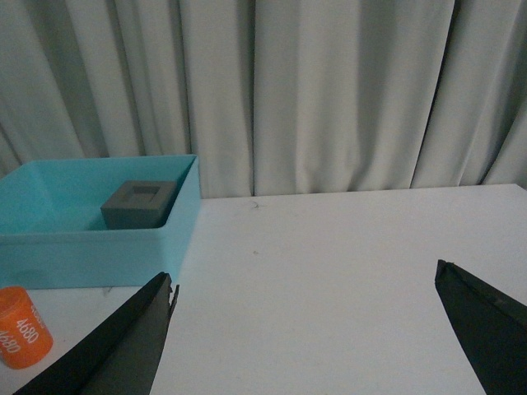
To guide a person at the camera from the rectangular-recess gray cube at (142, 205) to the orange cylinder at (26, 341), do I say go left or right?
Left
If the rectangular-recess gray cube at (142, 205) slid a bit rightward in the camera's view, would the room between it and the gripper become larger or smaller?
Smaller
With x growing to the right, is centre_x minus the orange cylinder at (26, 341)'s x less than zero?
No
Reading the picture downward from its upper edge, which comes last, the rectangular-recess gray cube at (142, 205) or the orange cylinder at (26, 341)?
The orange cylinder
